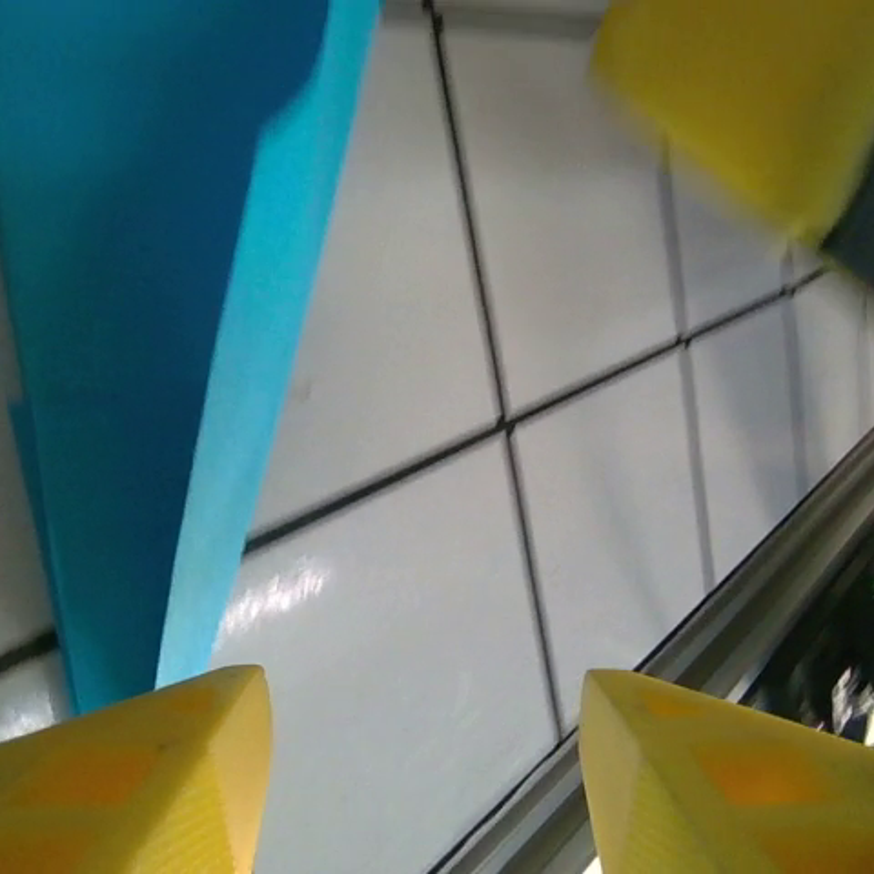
Prompt: Is the teal-blue paper sheet at x=166, y=135 within a radius of 200 mm around the gripper fingertips?
Response: yes

